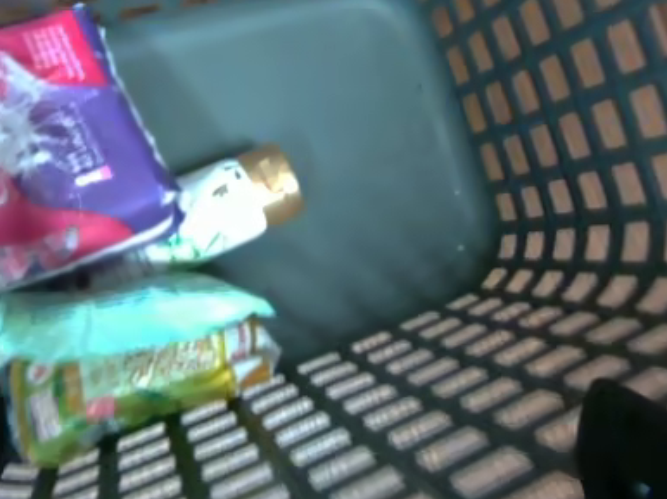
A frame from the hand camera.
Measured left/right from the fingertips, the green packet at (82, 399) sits 3.8 in to the left.
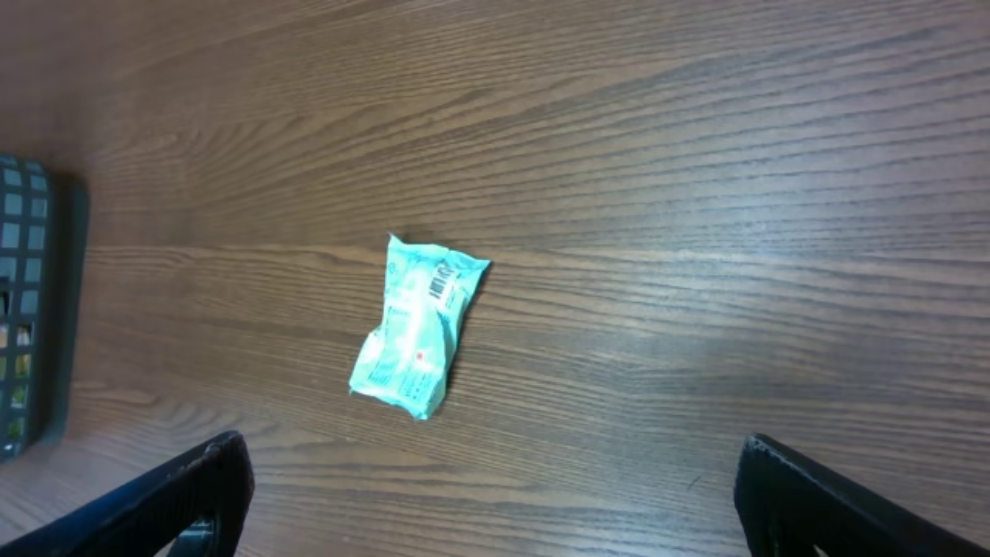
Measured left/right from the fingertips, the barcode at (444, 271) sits 1.4 in to the left.
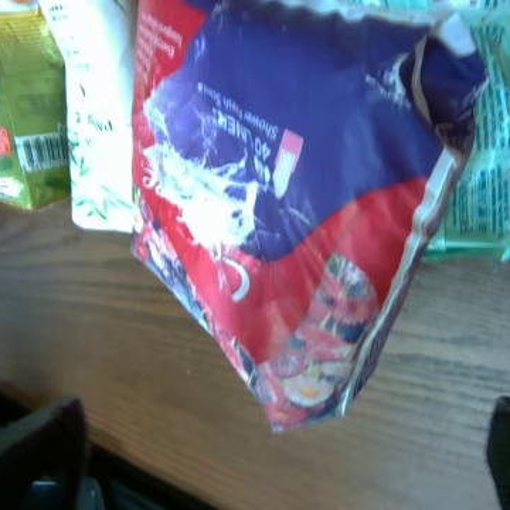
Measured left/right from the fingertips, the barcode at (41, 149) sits 5.4 in to the left.
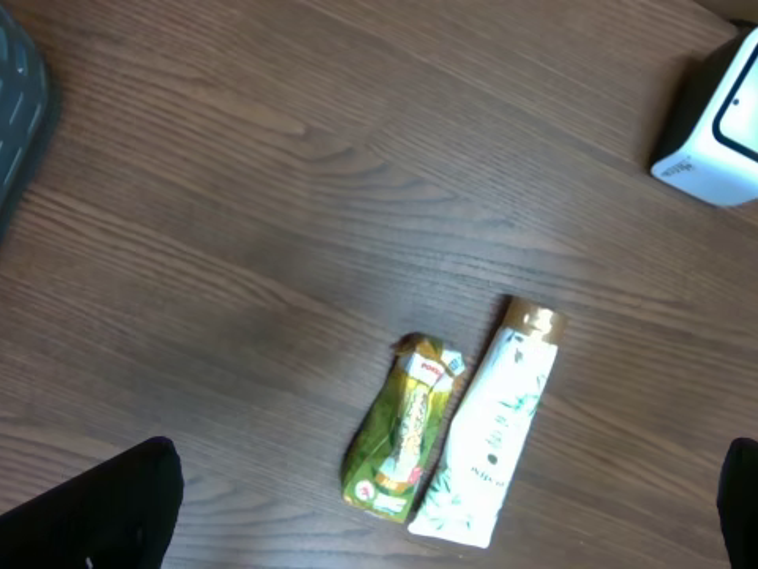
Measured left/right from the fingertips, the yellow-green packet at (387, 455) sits 1.6 in to the left.
